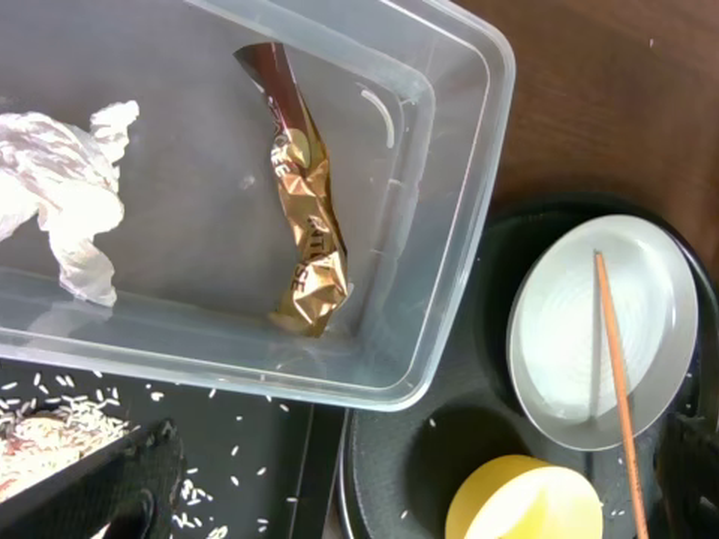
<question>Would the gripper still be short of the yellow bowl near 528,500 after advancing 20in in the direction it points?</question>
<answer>No.</answer>
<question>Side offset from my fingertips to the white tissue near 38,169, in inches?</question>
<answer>Left by 6.6in.</answer>
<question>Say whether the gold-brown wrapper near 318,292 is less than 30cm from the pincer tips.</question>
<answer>Yes.</answer>
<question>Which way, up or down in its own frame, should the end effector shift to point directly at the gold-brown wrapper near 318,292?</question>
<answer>Down.</answer>
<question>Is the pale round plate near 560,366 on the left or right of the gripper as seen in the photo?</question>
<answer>Right.</answer>
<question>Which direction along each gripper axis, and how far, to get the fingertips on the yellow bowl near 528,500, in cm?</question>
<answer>Right by 8.4cm / down by 26.1cm / forward by 19.4cm.</answer>
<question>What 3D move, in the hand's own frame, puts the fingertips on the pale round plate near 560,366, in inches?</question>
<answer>Right by 4.3in / down by 6.5in / forward by 9.5in.</answer>
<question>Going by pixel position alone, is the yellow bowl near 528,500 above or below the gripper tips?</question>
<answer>Below.</answer>
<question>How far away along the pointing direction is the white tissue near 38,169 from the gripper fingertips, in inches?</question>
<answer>5.4in.</answer>
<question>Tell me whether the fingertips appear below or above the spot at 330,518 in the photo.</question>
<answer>Above.</answer>
